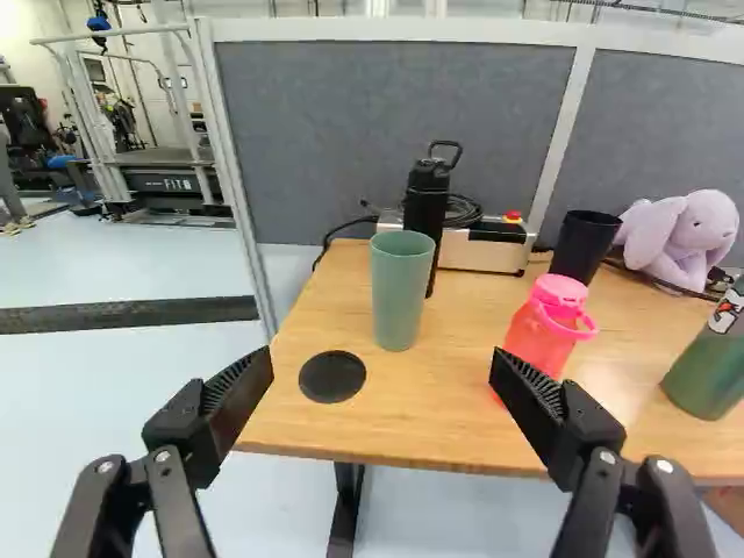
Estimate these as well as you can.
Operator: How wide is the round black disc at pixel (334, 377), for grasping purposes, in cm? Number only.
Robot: 9.1
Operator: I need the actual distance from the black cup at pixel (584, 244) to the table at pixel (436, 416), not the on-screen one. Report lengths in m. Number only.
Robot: 0.402
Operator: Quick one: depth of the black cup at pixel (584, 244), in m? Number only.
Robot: 0.486
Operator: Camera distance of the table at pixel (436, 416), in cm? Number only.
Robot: 33.9
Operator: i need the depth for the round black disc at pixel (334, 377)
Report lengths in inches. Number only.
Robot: 15.1
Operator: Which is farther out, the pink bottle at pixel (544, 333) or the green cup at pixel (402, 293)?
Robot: green cup
